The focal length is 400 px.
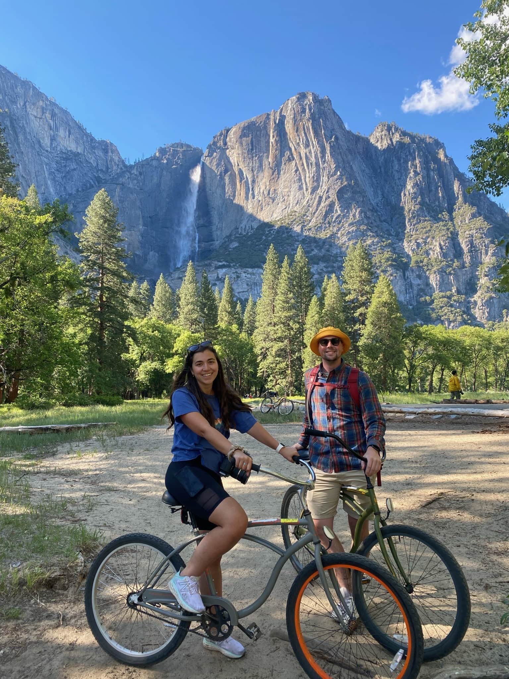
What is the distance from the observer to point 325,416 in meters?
3.21

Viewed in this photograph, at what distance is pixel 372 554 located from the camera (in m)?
2.88

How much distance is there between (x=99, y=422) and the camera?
15453 mm

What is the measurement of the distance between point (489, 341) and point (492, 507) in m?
71.8

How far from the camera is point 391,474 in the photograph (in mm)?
7633

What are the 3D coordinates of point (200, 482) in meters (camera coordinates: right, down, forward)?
(-0.33, 0.88, 2.44)

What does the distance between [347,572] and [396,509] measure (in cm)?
376

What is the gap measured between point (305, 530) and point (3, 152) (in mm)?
31229

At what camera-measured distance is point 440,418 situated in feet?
52.8

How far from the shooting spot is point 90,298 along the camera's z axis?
29922mm

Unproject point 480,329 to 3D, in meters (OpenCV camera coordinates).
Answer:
(38.78, -1.65, 68.56)

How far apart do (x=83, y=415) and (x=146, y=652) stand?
16.3 metres

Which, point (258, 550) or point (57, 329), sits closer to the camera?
point (258, 550)

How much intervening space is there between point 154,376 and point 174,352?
423 centimetres

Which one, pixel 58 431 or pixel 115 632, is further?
pixel 58 431

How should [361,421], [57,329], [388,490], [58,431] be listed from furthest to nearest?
[57,329] → [58,431] → [388,490] → [361,421]

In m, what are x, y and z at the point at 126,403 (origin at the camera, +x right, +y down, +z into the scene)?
(-10.23, 5.08, 31.89)

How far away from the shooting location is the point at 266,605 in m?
3.34

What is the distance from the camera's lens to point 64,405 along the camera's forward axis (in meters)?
25.9

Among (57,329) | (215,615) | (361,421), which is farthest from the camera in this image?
(57,329)

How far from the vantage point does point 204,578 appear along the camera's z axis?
2.62 metres

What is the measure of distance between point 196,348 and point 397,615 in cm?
199

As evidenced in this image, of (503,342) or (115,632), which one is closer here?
(115,632)
